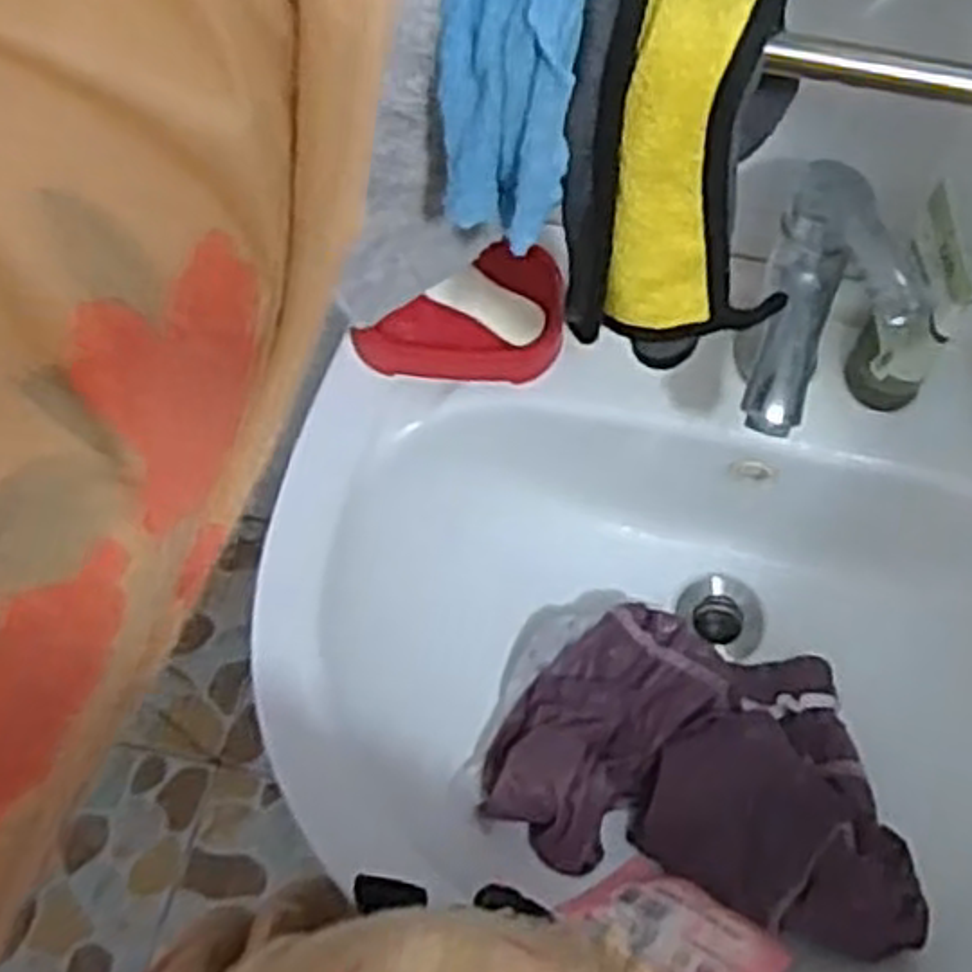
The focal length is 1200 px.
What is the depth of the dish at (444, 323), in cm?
76.0
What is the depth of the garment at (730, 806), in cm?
69.9
